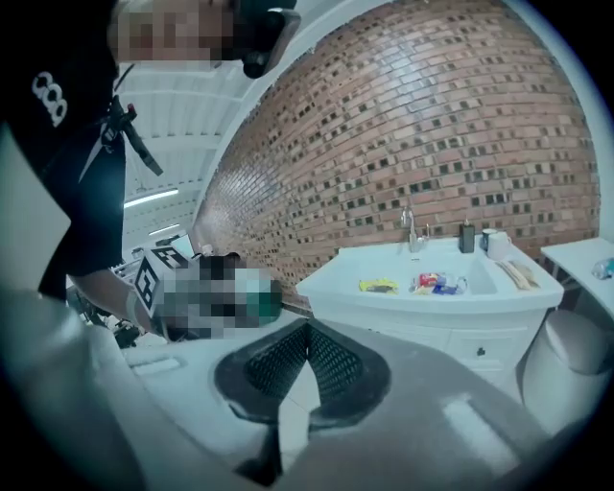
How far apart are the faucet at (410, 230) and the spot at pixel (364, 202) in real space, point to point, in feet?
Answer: 1.1 ft
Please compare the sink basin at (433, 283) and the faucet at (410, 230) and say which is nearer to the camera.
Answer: the sink basin
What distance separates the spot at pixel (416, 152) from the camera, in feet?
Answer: 1.9 ft
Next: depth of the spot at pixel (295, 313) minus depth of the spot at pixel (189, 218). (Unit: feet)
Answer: -7.4 ft
